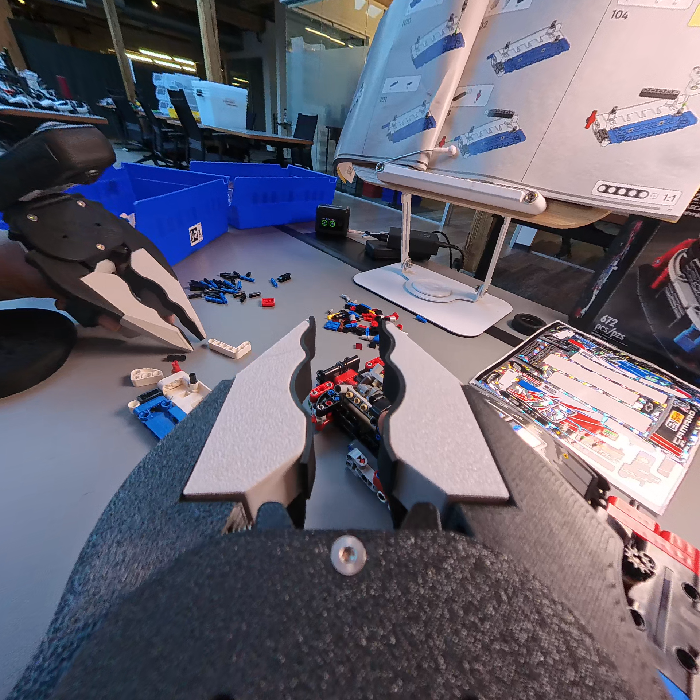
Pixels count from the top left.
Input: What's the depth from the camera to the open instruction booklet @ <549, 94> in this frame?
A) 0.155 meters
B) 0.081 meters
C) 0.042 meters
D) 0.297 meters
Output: D
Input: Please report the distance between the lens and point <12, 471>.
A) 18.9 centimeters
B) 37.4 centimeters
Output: A
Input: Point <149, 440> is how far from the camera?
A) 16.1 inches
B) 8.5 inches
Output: B
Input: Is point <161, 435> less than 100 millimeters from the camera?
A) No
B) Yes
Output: A
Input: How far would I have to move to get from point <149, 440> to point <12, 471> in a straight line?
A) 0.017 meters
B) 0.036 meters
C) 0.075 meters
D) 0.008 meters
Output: C
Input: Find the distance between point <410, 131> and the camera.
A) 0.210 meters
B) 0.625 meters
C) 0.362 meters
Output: C
